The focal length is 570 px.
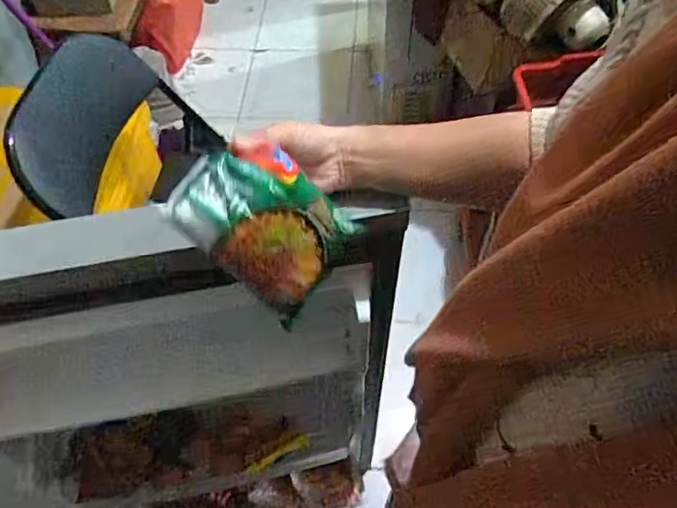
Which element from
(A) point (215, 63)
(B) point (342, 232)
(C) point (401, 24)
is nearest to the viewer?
(B) point (342, 232)

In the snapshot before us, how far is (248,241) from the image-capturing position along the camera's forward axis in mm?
393

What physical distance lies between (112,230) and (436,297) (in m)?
1.26

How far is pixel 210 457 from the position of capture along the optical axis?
76.1 centimetres

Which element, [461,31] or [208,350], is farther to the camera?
[461,31]

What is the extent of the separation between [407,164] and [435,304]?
120.9 cm

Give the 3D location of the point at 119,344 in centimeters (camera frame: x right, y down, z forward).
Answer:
(-20.1, 8.3, 51.9)

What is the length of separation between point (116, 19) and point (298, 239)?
161.4 centimetres

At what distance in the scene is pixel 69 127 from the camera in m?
1.14

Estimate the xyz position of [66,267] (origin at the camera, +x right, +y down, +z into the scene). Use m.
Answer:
(-0.219, 0.011, 0.456)

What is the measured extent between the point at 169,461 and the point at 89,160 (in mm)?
732

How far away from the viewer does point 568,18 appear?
1.16 metres

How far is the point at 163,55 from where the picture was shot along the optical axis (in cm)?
202.5

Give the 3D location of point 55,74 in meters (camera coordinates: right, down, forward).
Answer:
(-0.530, -0.336, 1.059)

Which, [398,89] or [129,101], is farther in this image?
[398,89]

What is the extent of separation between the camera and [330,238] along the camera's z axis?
432mm

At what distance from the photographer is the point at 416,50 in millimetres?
1567

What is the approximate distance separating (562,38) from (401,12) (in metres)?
0.47

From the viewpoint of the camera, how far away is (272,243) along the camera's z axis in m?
0.40

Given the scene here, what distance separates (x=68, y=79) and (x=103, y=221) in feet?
2.47

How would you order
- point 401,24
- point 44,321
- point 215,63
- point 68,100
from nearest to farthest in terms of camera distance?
point 44,321, point 68,100, point 401,24, point 215,63

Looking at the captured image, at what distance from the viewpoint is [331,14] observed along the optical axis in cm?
227.6

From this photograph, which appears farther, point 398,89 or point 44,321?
point 398,89
